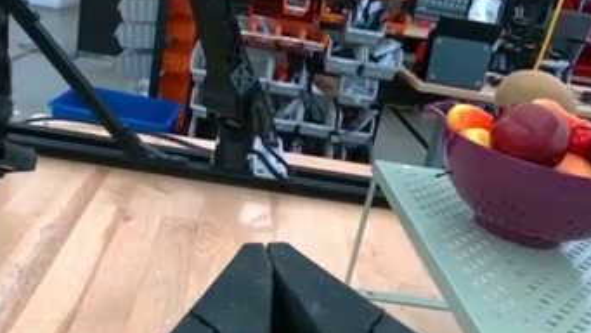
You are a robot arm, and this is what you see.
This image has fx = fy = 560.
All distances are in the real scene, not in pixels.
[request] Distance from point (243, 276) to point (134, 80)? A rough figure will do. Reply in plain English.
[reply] I get 331cm.
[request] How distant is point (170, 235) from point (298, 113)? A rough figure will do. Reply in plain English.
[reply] About 205cm apart.
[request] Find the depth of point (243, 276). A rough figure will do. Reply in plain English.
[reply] 9cm from the camera.
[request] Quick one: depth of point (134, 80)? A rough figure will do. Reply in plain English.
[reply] The depth is 321cm.
